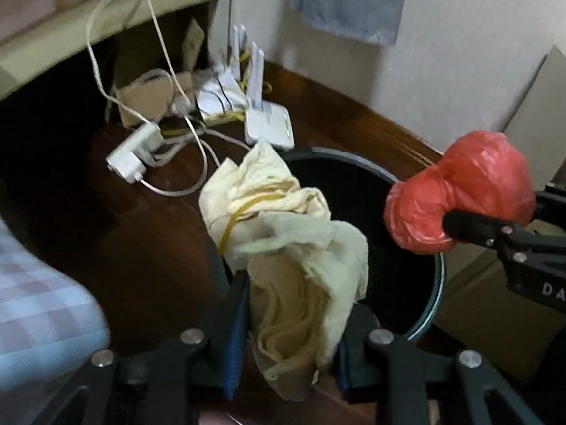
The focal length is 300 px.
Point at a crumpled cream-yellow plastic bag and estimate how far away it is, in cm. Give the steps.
Location: (289, 257)
Opposite edges: (249, 282), (366, 239)
Apparent span = sqrt((366 - 249)^2 + (282 - 239)^2) = 125 px
Physical span: about 4.4 cm
Distance = focal length * physical span / apparent span = 300 * 4.4 / 125 = 10.6 cm
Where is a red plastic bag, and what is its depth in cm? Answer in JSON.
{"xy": [461, 195], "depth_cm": 15.8}
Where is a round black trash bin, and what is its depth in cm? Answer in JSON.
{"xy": [411, 261], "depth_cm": 33.2}
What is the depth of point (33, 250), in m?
0.452
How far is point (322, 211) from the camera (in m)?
0.121
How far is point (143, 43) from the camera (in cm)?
71.4
